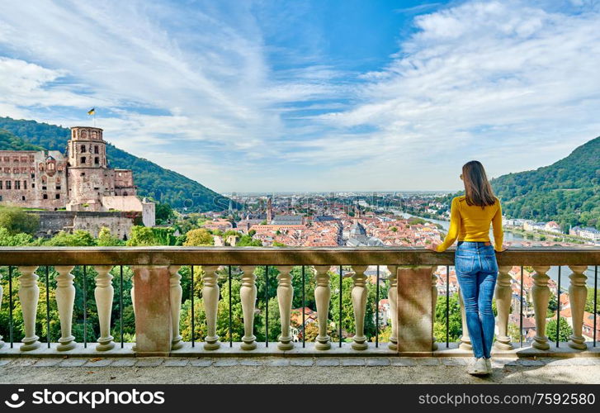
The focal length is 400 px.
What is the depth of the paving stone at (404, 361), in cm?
340.5
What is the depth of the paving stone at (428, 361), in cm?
342.4
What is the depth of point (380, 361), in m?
3.410
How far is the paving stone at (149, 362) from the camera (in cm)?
340.8
